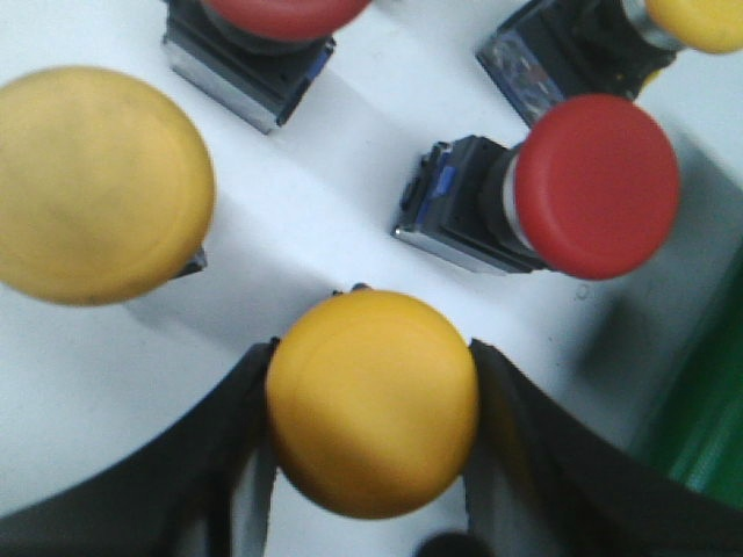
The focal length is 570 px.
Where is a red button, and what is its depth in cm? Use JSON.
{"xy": [597, 167], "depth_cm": 11.5}
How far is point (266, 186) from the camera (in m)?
0.170
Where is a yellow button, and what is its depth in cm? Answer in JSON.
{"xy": [107, 176], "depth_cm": 8.9}
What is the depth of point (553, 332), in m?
0.200
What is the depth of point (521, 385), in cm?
10.0
